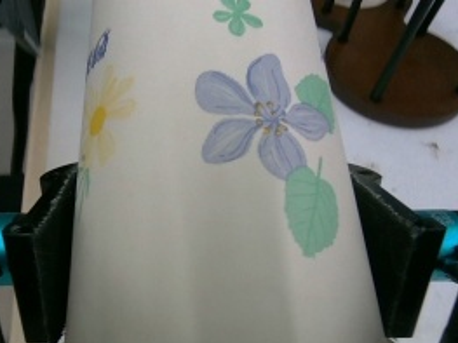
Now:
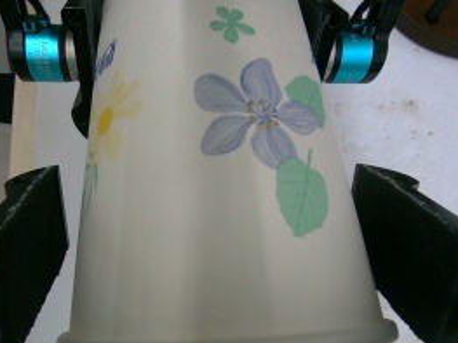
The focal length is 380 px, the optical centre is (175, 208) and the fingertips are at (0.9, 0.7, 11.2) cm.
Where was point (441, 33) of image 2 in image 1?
[386, 109]
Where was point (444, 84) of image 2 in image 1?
[398, 149]
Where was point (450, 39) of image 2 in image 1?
[394, 113]
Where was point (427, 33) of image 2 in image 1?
[375, 110]
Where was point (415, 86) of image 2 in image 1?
[373, 151]
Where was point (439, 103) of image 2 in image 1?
[397, 164]
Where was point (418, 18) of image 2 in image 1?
[365, 98]
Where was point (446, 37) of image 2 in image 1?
[391, 112]
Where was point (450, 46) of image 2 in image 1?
[395, 118]
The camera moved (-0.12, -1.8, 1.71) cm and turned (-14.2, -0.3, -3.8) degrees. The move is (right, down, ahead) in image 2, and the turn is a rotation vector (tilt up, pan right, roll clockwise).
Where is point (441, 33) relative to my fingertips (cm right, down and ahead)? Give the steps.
In image 1: (386, 109)
Lens distortion: small
Corrected for the turn = (386, 109) rotated by (14.2, 0.3, 3.8) degrees = (420, 15)
Disparity in x = 420 − 441 = -21 px
Pixels from centre = 420 − 175 = 245 px
Depth = (focal length × move right − pixels from centre × move ahead) / disparity = (380 × (-0.12) − 245 × 1.71) / (-21) = (-45.6 − 418.95) / (-21) = -464.55 / (-21) = 22.1 cm
Right of the camera ≈ 15.6 cm
Down from the camera ≈ -10.3 cm
From the fingertips = (right, down, depth) − fingertips = (15.6, -10.3, 22.1) − (0.9, 0.7, 11.2) = (14.7, -11.0, 10.9) cm
Would the fingertips close on that exact spot? no
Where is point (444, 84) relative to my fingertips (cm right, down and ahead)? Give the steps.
In image 1: (398, 149)
Lens distortion: small
Corrected for the turn = (398, 149) rotated by (14.2, 0.3, 3.8) degrees = (423, 63)
Disparity in x = 423 − 444 = -21 px
Pixels from centre = 423 − 175 = 248 px
Depth = (focal length × move right − pixels from centre × move ahead) / disparity = (380 × (-0.12) − 248 × 1.71) / (-21) = (-45.6 − 424.08) / (-21) = -469.68 / (-21) = 22.4 cm
Right of the camera ≈ 16.1 cm
Down from the camera ≈ -7.4 cm
From the fingertips = (right, down, depth) − fingertips = (16.1, -7.4, 22.4) − (0.9, 0.7, 11.2) = (15.2, -8.1, 11.2) cm
Would the fingertips close on that exact spot? no
